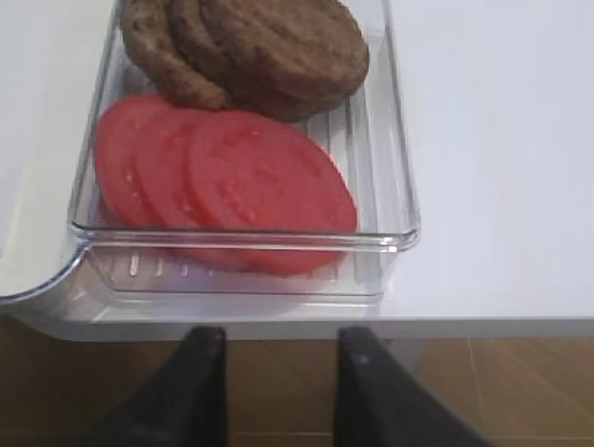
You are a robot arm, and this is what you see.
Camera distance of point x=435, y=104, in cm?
38.6 centimeters
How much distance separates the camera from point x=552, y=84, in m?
0.402 meters
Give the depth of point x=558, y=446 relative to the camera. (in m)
1.083 meters
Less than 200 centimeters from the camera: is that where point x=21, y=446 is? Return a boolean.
true
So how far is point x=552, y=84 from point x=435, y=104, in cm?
7.1 centimeters
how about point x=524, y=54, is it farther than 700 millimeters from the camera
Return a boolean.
false
